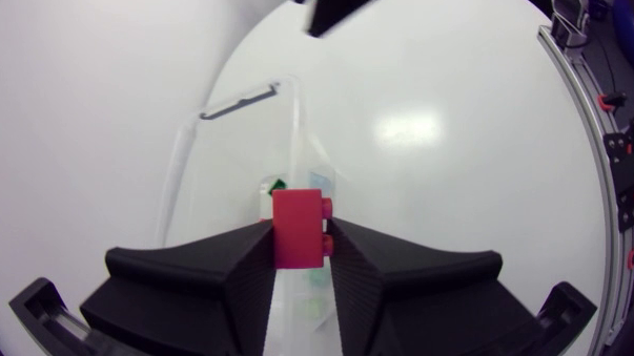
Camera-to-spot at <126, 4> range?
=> Approx. 12.5 inches
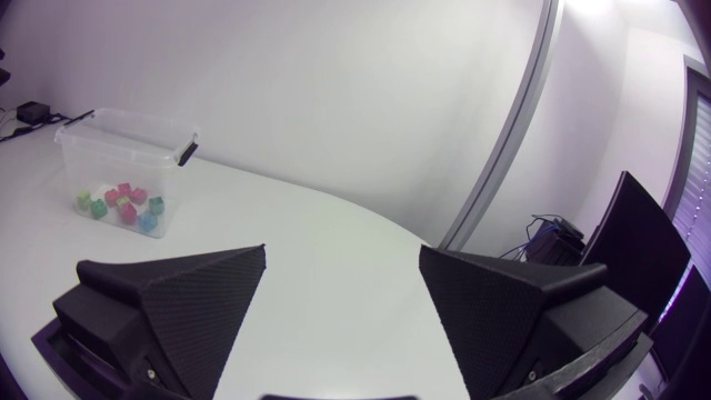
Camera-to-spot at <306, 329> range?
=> Approx. 13.7 inches
